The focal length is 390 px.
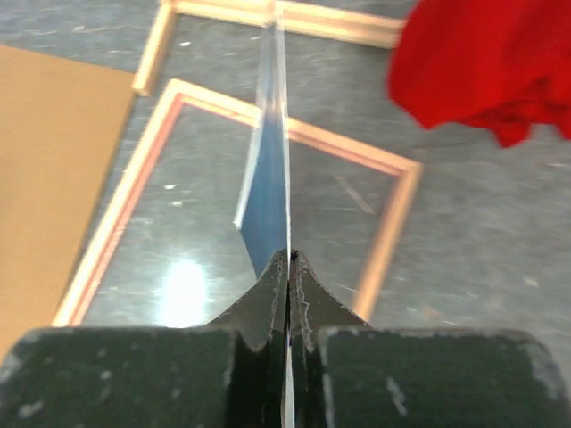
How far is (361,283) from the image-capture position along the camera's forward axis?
1.491 feet

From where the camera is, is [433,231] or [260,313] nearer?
[260,313]

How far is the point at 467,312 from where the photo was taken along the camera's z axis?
1.440ft

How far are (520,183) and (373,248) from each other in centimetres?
19.8

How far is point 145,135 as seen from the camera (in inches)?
19.78

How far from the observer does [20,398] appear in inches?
1.20

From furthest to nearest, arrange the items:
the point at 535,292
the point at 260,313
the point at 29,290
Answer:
1. the point at 29,290
2. the point at 535,292
3. the point at 260,313

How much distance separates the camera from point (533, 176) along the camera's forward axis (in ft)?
1.518

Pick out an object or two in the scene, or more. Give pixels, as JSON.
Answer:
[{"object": "sheet", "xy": [269, 178]}]

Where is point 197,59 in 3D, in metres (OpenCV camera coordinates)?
(-0.119, -0.210, 0.526)

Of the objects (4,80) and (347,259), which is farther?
(4,80)

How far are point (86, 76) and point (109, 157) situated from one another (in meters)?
0.126

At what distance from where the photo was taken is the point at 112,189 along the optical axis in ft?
1.640

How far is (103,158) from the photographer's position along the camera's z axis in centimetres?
50.9

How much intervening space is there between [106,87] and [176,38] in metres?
0.116

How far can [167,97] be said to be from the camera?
512 millimetres

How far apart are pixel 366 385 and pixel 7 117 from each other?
0.648m

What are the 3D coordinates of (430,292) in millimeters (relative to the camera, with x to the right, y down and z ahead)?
(170, 91, 446)
